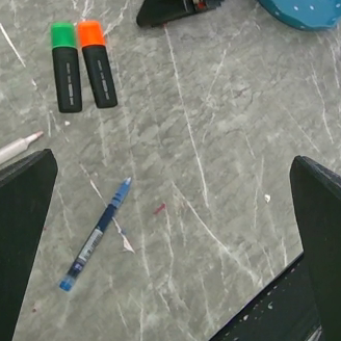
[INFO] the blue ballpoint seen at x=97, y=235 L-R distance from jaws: left: 80 mm
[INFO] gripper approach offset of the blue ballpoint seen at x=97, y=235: 71 mm
